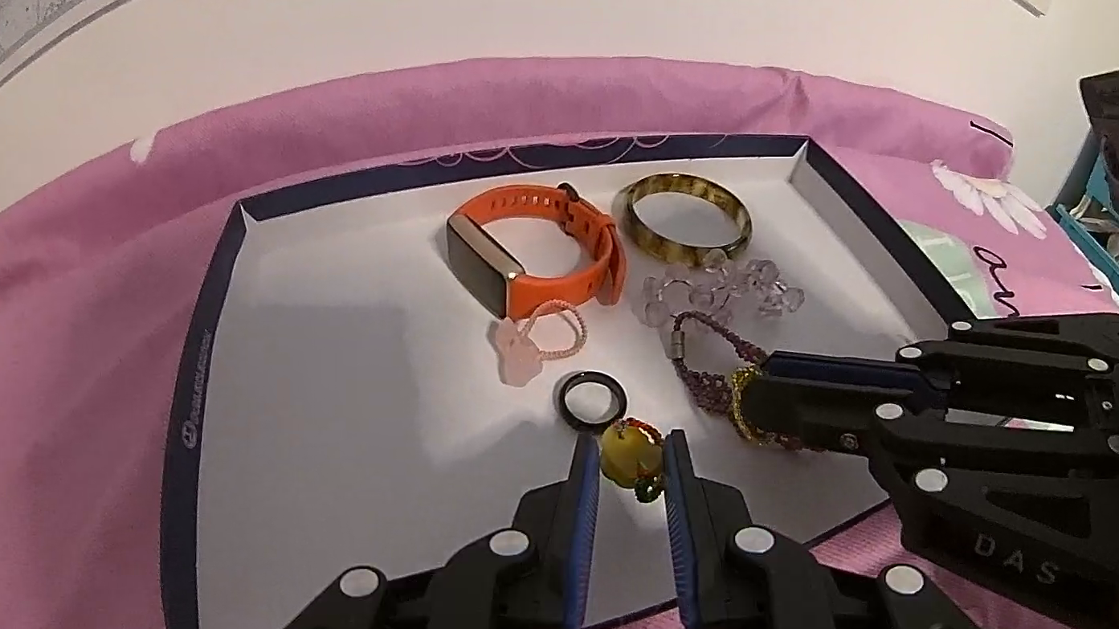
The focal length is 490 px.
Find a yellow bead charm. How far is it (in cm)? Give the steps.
Pixel: (626, 453)
Edges: (631, 418), (631, 491)
Span in pixels = 491 - 418 = 73 px
Actual span ≈ 1.9 cm
Depth = focal length · actual span / span in pixels = 490 · 1.9 / 73 = 12.8 cm
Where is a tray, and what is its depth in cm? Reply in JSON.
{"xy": [220, 318], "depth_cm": 13.8}
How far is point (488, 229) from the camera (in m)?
0.204
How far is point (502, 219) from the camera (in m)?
0.210
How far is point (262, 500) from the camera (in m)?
0.115
